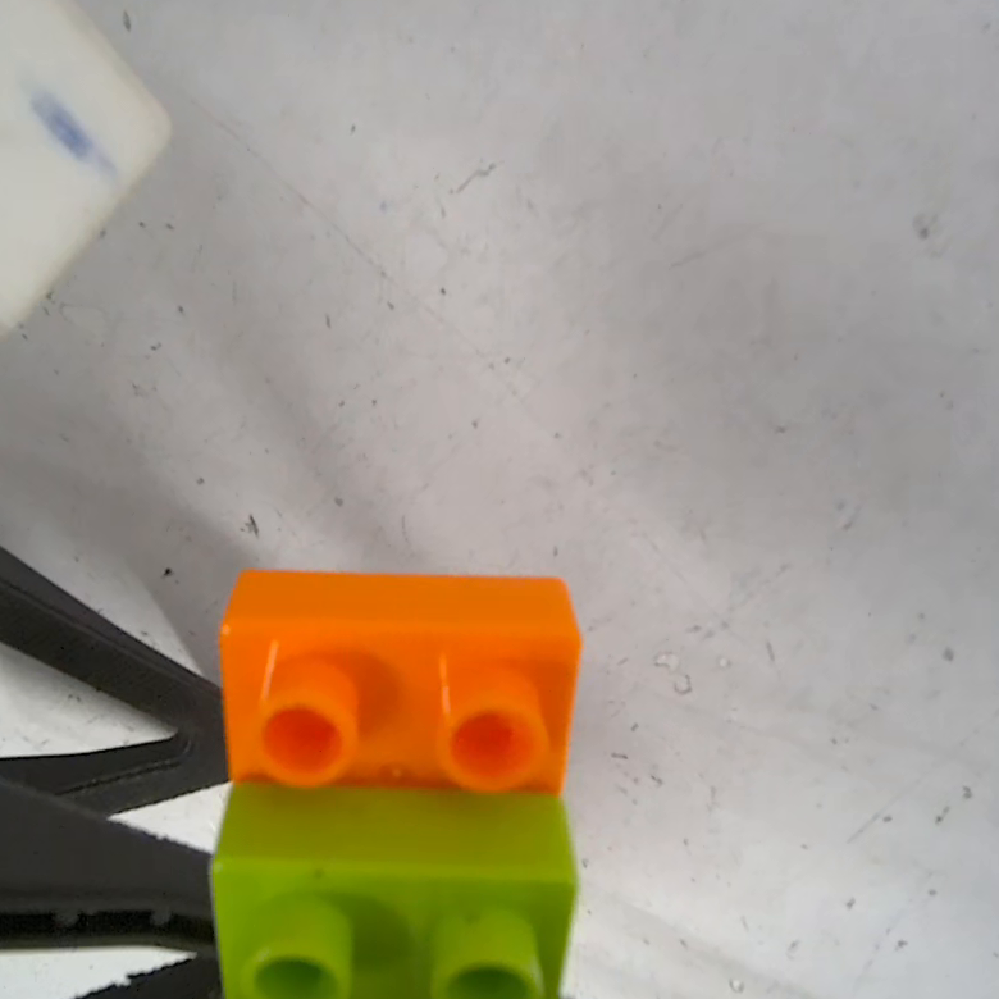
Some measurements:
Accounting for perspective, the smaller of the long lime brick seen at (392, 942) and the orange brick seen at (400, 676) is the orange brick.
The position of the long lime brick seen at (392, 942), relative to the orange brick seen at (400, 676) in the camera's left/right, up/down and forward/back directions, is 0 cm left, 2 cm down and 0 cm back.
